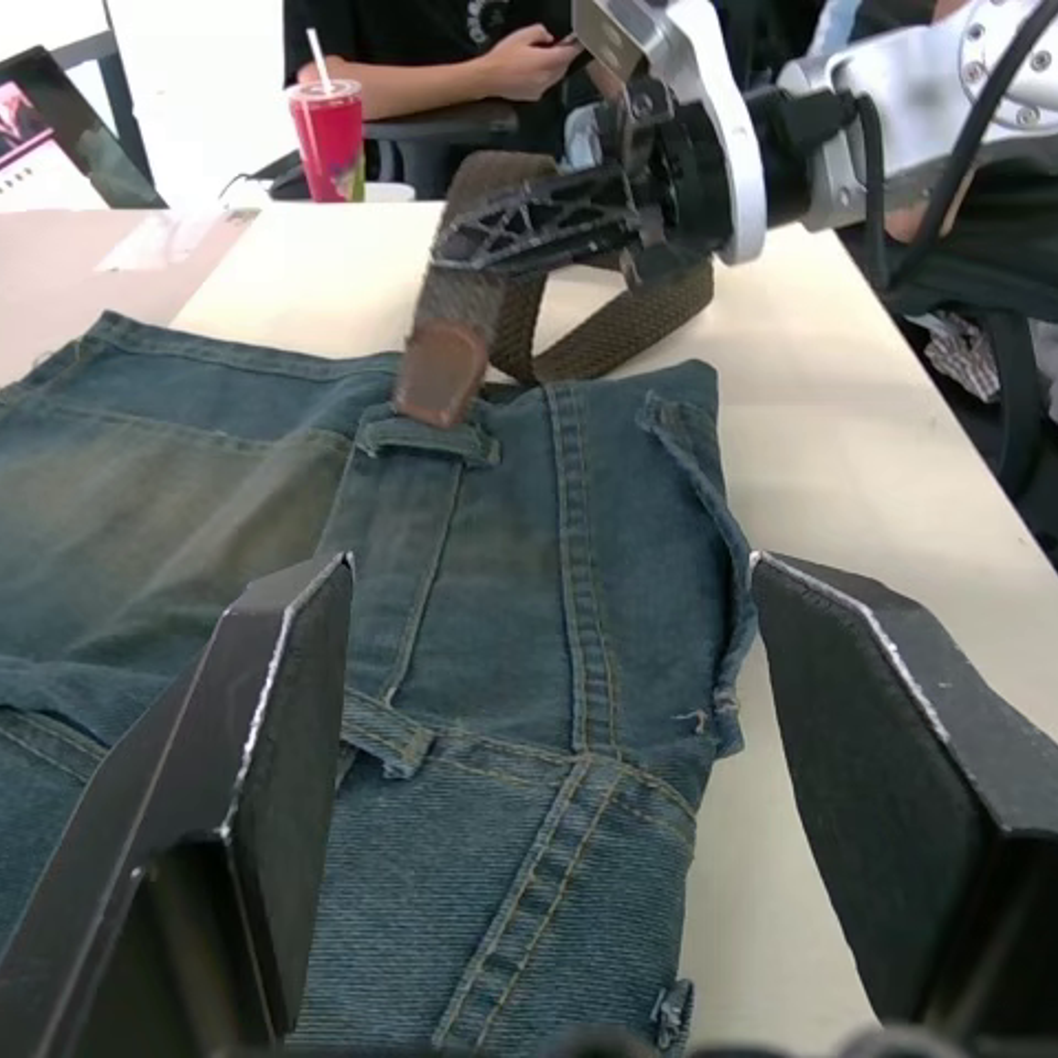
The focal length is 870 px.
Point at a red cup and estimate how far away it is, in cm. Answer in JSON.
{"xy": [325, 137], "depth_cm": 100.1}
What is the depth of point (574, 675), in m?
0.25
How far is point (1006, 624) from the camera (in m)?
0.28
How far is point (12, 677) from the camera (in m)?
0.27
